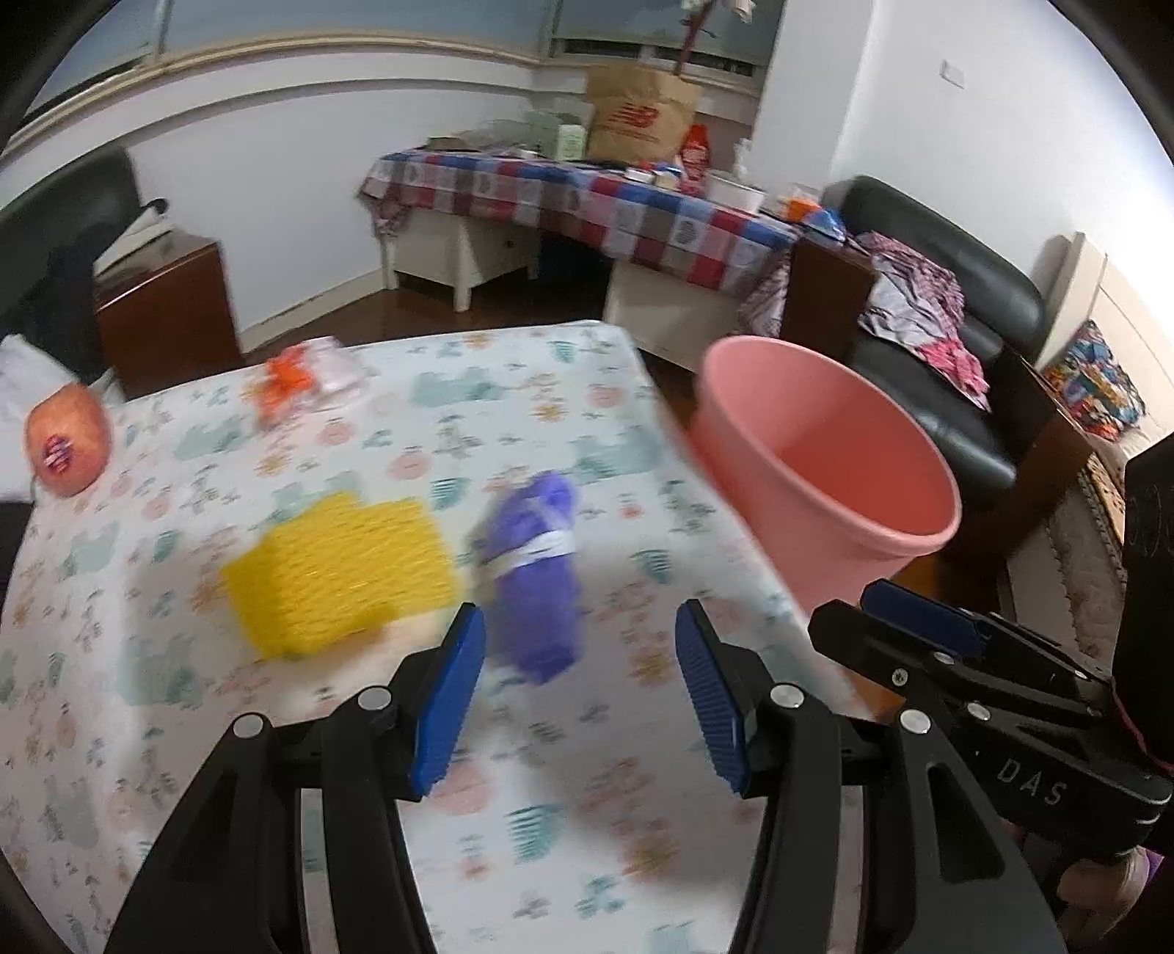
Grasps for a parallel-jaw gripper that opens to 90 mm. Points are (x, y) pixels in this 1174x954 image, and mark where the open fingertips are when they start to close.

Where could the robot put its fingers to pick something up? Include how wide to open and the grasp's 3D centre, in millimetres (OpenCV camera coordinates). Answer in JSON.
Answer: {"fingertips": [[469, 635], [599, 561]], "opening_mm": 69, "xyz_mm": [-20, 42, 192]}

